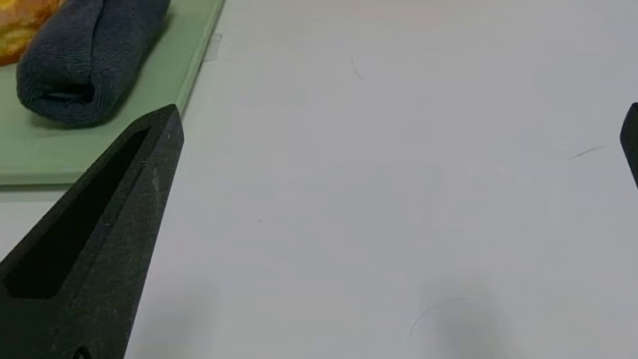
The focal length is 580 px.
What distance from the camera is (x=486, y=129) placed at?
278 millimetres

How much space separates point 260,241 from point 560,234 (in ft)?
0.399

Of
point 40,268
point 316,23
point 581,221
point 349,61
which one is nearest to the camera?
point 40,268

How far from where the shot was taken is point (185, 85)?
1.020ft

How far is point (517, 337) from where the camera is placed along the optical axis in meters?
0.200

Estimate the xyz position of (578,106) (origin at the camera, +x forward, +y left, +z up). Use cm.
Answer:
(28.6, -13.3, 3.8)

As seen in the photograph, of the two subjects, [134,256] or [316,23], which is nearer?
[134,256]

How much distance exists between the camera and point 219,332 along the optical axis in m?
0.212

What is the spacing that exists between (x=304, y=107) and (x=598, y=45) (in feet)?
0.579

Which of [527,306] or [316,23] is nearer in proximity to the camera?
[527,306]

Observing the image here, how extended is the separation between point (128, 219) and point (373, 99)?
22.1cm

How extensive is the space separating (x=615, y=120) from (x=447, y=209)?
0.106 meters

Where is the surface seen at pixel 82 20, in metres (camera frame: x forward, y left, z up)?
(0.284, 0.116, 0.078)

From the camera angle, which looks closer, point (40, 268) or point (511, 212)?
point (40, 268)

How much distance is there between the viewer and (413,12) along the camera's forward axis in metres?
0.366

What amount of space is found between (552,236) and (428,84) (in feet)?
0.375

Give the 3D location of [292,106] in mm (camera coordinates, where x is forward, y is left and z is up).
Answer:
(303, 13, 39)

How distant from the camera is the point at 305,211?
0.819ft

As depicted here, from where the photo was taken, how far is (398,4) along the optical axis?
0.375 m

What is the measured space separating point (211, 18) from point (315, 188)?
0.161 metres

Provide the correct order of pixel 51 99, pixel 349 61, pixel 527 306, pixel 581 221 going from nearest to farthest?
pixel 527 306 < pixel 581 221 < pixel 51 99 < pixel 349 61

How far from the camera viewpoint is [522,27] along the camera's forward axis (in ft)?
1.128

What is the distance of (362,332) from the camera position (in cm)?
20.7
